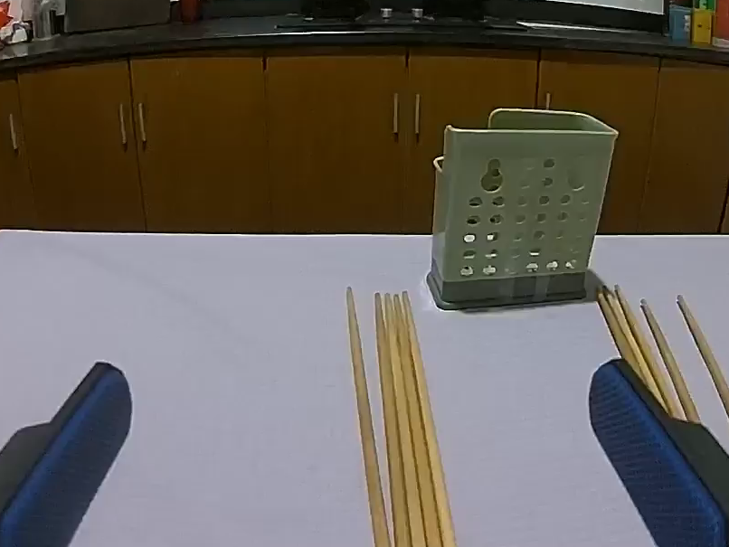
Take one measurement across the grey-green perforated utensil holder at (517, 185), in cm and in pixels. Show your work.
Actual size ≈ 16.2 cm
Edge pixels: (516, 305), (527, 110)
Size in pixels = √((527 − 516)² + (305 − 110)²) = 195 px
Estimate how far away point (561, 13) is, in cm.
200.2
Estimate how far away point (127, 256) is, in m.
0.511
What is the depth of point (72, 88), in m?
1.429
